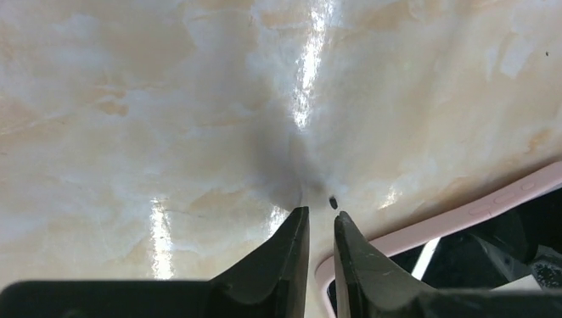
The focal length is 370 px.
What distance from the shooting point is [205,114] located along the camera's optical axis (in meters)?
0.119

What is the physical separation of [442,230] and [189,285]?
6.37 inches

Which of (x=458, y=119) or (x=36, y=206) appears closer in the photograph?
(x=36, y=206)

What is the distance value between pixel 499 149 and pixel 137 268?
0.168 metres

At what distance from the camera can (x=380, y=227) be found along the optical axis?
6.88 inches

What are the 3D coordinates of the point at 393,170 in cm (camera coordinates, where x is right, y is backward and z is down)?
(4.9, -15.5, 0.5)

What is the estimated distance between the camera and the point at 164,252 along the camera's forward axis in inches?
5.81

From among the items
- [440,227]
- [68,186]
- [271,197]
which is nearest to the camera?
[68,186]

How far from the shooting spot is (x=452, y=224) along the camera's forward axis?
17.0 centimetres

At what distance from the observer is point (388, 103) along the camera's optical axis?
0.441 ft

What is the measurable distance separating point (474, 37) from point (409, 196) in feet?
0.242

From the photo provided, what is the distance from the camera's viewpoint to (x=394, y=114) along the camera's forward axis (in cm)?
13.8

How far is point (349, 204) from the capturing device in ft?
0.525

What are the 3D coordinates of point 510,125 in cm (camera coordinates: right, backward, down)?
(10.5, -15.8, -1.6)

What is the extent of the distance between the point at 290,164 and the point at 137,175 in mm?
53

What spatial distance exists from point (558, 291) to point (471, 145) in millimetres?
144

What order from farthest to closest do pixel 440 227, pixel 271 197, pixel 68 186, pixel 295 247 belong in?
pixel 440 227, pixel 271 197, pixel 68 186, pixel 295 247

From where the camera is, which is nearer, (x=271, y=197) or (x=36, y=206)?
(x=36, y=206)

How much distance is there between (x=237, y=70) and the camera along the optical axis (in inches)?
4.48

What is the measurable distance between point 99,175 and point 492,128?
0.157m

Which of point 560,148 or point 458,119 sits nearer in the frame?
point 458,119

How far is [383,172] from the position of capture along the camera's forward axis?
0.154m

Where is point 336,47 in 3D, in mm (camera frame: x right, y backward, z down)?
(18, -117, -36)
